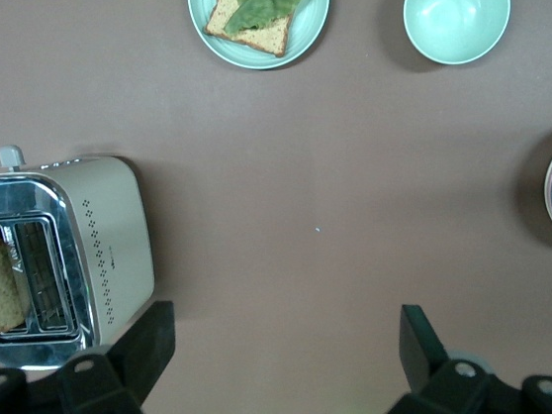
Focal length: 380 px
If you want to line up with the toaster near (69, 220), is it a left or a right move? Pretty sure it's left.
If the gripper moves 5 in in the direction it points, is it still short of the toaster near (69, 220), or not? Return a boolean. true
